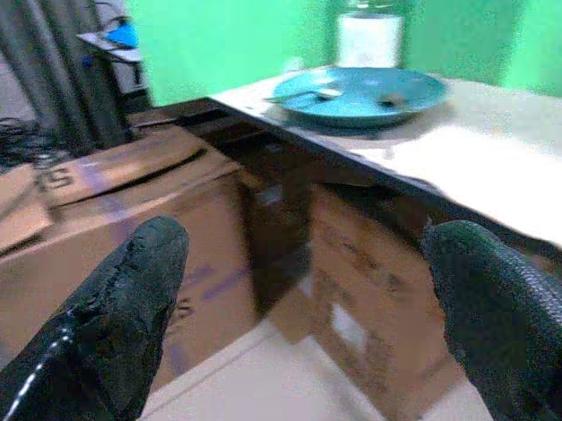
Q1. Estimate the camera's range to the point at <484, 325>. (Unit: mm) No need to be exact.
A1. Depth: 73mm.

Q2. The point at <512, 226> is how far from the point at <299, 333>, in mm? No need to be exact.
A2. Estimated: 758mm.

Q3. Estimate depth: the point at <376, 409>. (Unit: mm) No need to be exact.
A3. About 779mm from the camera.

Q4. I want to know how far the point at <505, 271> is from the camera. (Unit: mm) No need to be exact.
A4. Around 69mm.

